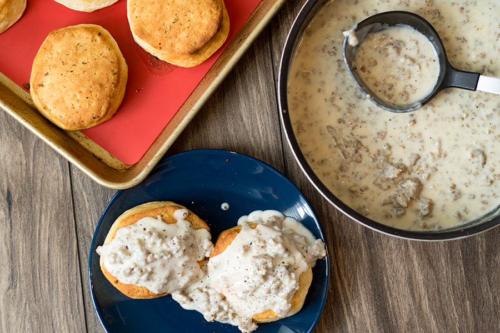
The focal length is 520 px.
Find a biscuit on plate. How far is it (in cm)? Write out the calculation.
Pixel: (134, 218)
Edge pixels: (115, 286), (170, 201)
Size in pixels = √((170 − 115)² + (286 − 201)²) = 101 px
Actual size ≈ 8.2 cm
Depth = focal length × actual size ÷ size in pixels = 520 × 8.2 ÷ 101 = 42.2 cm
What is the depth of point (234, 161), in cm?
43.8
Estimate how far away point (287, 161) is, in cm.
45.6
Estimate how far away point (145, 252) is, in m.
0.410
